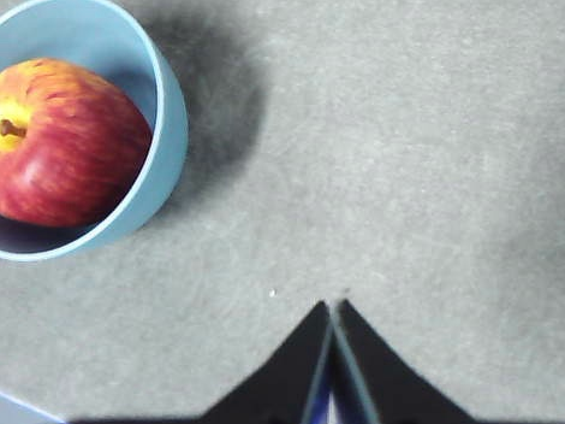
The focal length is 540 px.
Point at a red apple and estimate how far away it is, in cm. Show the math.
Location: (55, 142)
Edges: (16, 219), (91, 71)
Apparent size = √((91 − 16)² + (219 − 71)²) = 166 px
Real size ≈ 7.1 cm
Depth = focal length × real size ÷ apparent size = 540 × 7.1 ÷ 166 = 23.1 cm
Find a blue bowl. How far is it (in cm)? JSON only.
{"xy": [162, 115], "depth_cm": 22.4}
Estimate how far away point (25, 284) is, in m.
0.289
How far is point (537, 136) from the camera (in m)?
0.237
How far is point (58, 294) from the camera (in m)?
0.284
